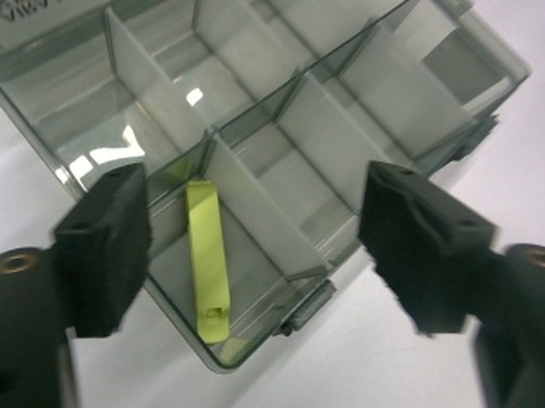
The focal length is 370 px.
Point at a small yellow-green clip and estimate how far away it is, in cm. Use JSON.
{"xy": [203, 198], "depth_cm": 15.6}
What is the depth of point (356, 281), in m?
0.171
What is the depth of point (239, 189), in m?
0.143
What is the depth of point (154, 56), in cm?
18.1
